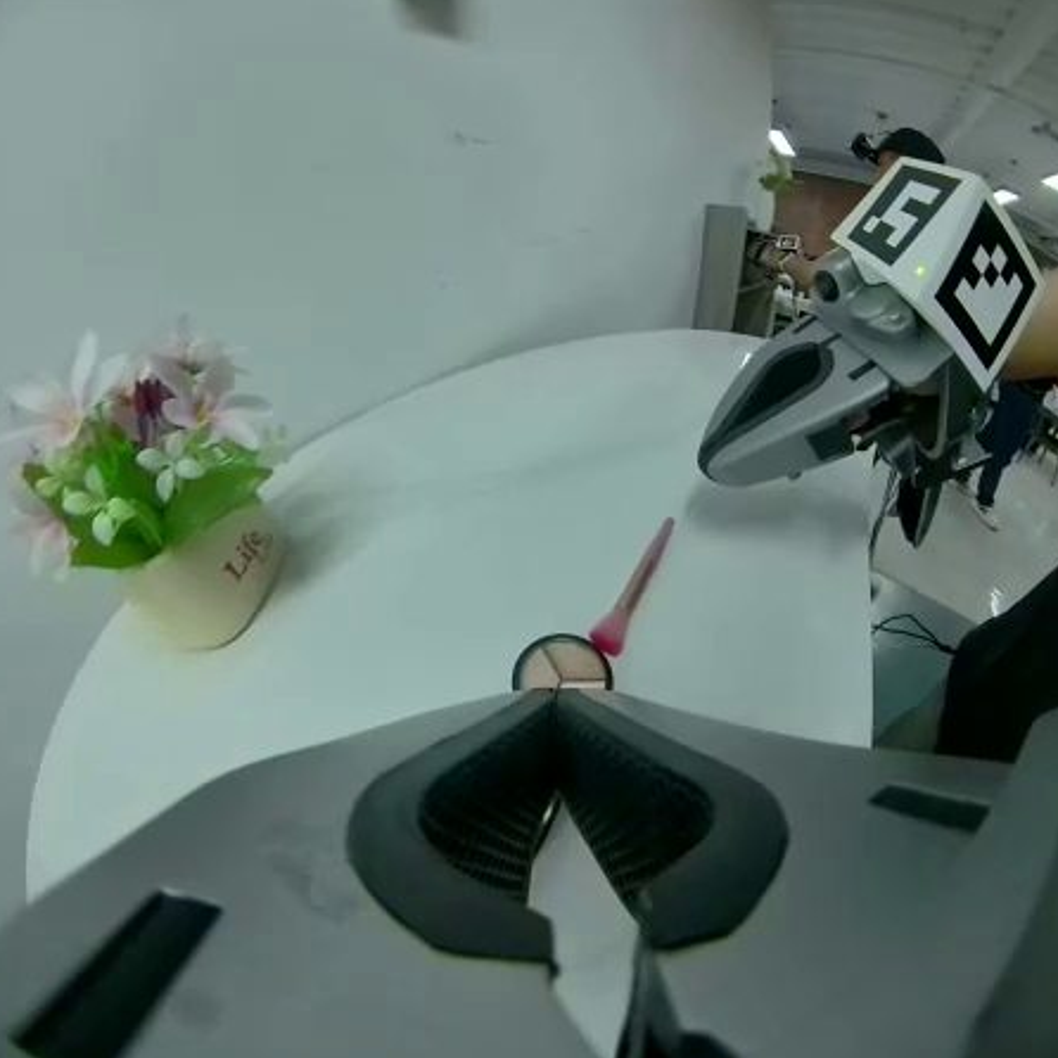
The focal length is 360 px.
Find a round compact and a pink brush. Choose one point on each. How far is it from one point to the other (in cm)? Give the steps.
Round compact: pixel (556, 663), depth ≈ 16.9 cm
Pink brush: pixel (610, 632), depth ≈ 19.3 cm
Difference across the image ≈ 3.2 cm
Depth difference = 19.3 − 16.9 = 2.4 cm
Straight-line distance = √(difference across the image² + depth difference²) = √(3.2² + 2.4²) = 4.0 cm
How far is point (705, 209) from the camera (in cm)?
87.5
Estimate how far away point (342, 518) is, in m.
0.279
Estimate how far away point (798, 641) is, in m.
0.183
